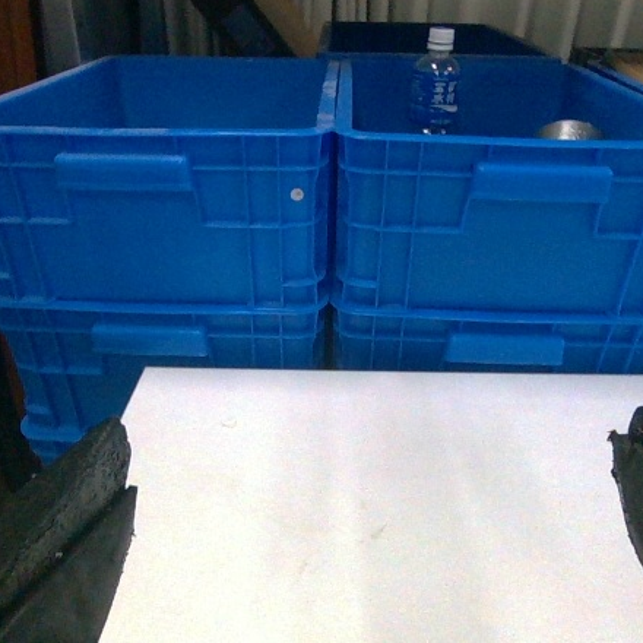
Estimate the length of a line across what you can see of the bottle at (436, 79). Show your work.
Actual size ≈ 5.6 cm
Endpoints: (413, 78), (458, 81)
Size in pixels = sqrt((458 - 413)^2 + (81 - 78)^2) = 45 px
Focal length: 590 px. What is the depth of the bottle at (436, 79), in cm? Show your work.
Depth = focal length * actual size / size in pixels = 590 * 5.6 / 45 = 73.4 cm
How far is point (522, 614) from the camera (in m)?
0.34
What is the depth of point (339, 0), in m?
1.76
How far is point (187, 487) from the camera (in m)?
0.42
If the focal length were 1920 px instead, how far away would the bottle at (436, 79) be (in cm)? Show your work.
Depth = focal length * actual size / size in pixels = 1920 * 5.6 / 45 = 238.9 cm
